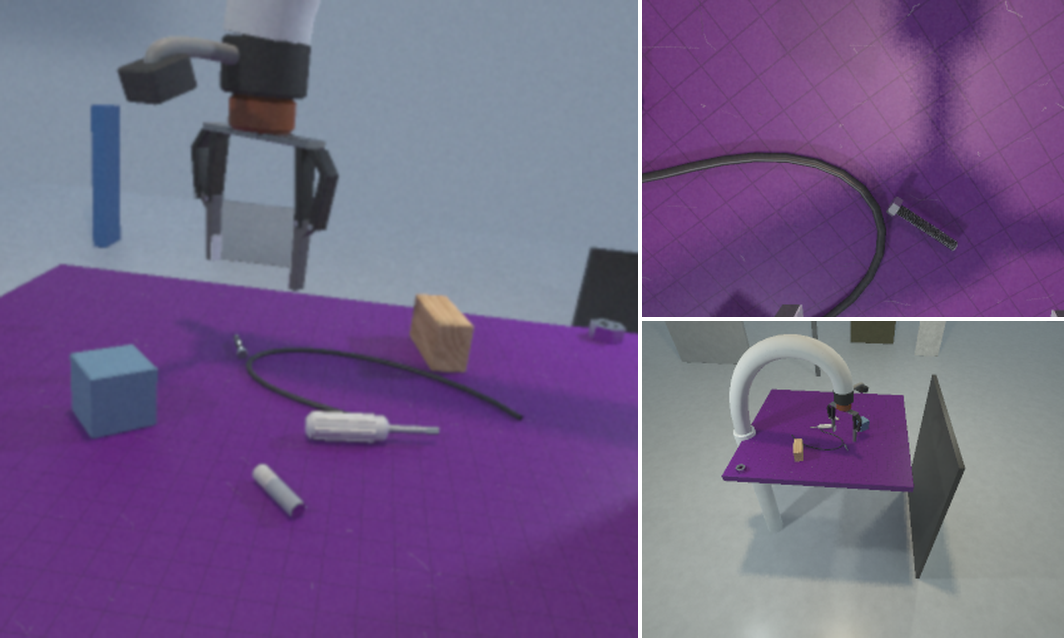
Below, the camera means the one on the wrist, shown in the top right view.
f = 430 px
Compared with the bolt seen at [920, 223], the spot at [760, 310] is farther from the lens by 4 centimetres.
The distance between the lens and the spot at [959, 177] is 22 centimetres.
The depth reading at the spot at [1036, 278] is 22 centimetres.
